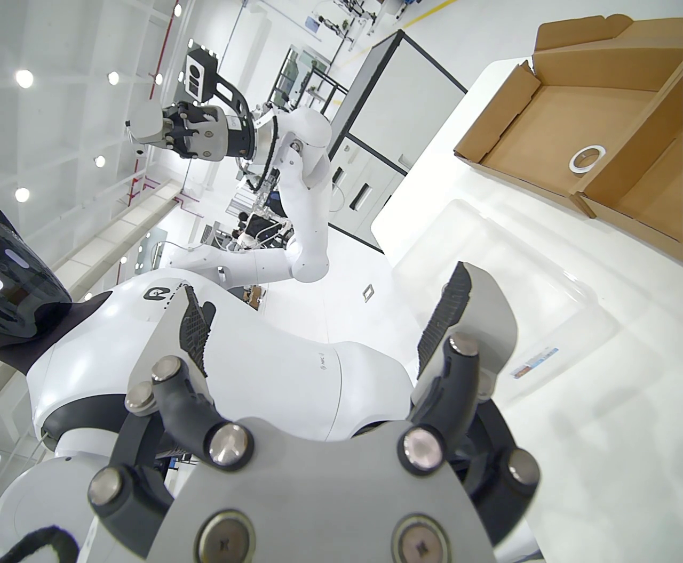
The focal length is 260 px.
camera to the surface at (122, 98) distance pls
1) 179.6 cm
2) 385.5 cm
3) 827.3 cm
2
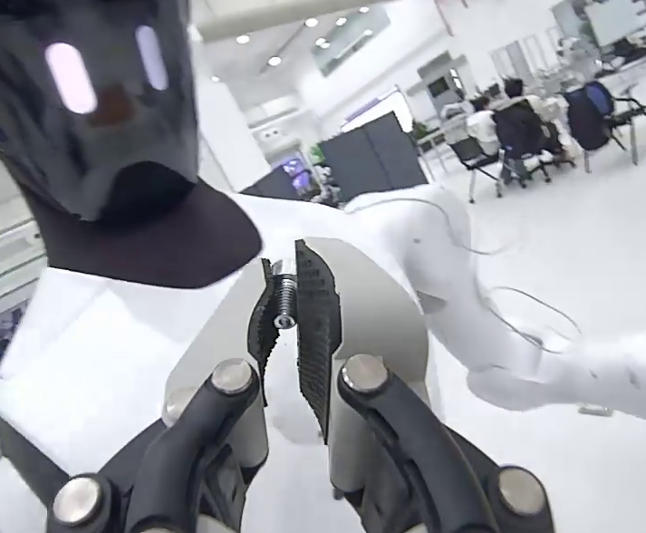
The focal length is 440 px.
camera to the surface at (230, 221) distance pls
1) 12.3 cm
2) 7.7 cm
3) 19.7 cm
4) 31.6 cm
4
